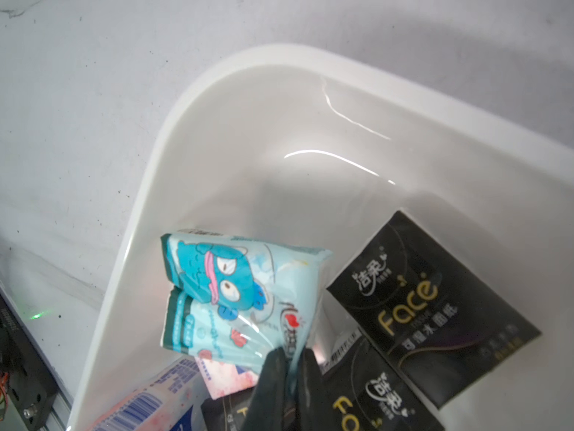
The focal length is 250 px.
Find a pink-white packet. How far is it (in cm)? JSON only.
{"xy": [158, 414], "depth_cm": 12.5}
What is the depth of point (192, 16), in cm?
15.9
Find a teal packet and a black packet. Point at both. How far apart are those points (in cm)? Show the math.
Teal packet: pixel (242, 304), depth ~ 8.8 cm
Black packet: pixel (439, 324), depth ~ 9.4 cm
Offset in the image plane ~ 7.4 cm
Depth offset = 9.4 - 8.8 = 0.6 cm
Total distance = sqrt(offset in the image plane**2 + depth offset**2) = sqrt(7.4**2 + 0.6**2) = 7.4 cm
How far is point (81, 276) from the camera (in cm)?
23.0
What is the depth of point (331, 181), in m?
0.12
